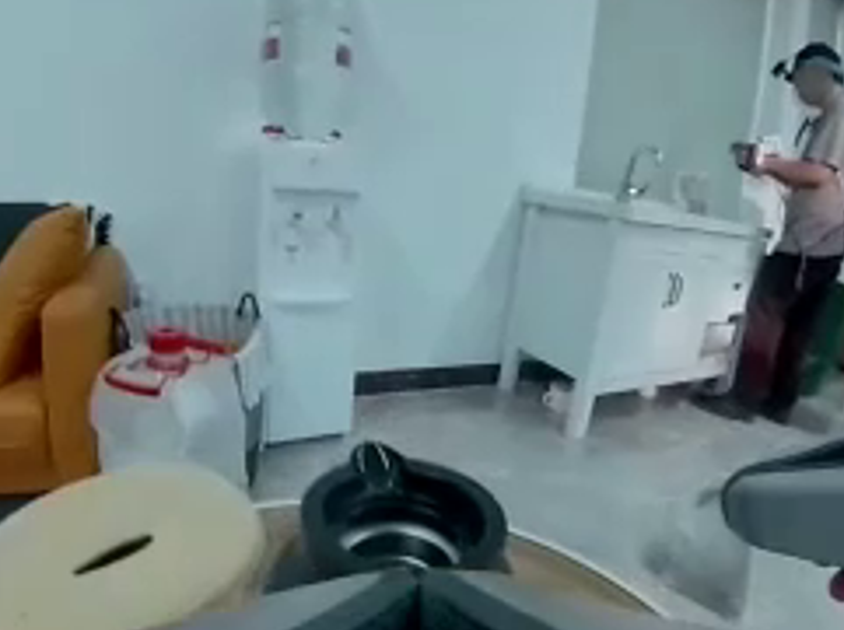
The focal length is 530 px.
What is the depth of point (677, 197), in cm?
239.8
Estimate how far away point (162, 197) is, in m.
1.458
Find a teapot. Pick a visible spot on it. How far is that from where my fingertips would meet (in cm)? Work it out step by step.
Where the fingertips would meet: pixel (446, 563), depth ≈ 11.0 cm
Teapot: pixel (400, 509), depth ≈ 26.4 cm
Ahead = object depth - fingertip depth = 26.4 - 11.0 = 15.4 cm
Right of the fingertips ≈ -1.3 cm
Down from the fingertips ≈ 4.5 cm
Total distance = sqrt(ahead^2 + right^2 + down^2) = sqrt(15.4^2 + (-1.3)^2 + 4.5^2) = 16.1 cm
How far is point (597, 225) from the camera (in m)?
1.668
